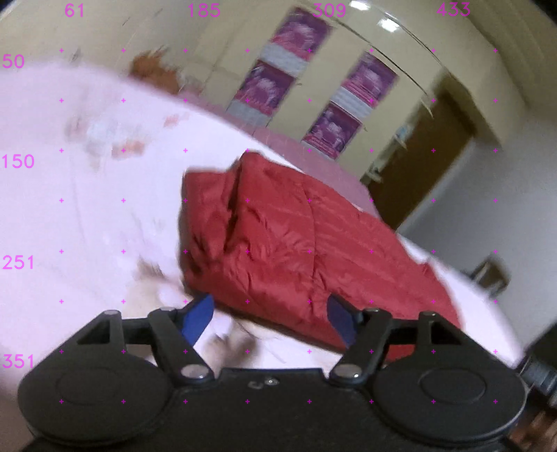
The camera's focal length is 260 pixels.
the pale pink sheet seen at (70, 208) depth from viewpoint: 0.5 ft.
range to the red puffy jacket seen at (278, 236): 0.8 ft.
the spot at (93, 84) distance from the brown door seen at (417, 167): 11.5 ft.
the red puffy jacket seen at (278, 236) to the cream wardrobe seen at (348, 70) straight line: 7.9 ft.
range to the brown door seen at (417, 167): 9.7 ft.
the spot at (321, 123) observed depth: 7.6 ft.
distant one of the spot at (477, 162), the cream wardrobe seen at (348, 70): The spot at (477, 162).
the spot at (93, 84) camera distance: 1.0 ft.
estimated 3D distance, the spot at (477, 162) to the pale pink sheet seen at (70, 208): 12.8 ft.
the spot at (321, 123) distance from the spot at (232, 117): 3.3 ft.
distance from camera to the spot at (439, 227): 9.4 ft.
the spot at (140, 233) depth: 0.6 ft.
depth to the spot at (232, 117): 5.6 ft.
